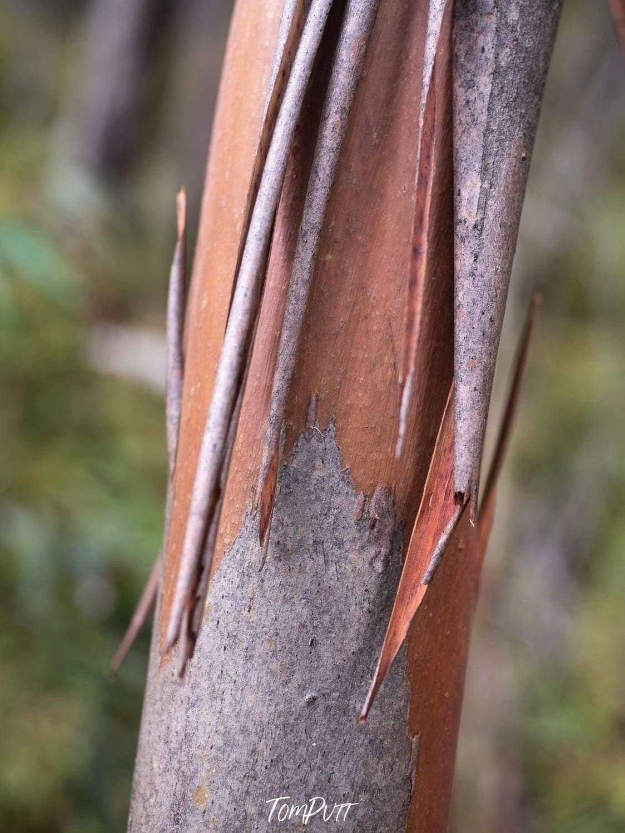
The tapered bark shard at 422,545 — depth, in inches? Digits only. 16.9
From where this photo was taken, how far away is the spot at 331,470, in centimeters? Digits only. 43.9
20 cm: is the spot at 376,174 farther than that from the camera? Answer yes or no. yes
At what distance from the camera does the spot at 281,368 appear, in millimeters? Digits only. 430
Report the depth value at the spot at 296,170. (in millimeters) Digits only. 432
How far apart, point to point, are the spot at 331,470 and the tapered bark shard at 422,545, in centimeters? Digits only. 4.2
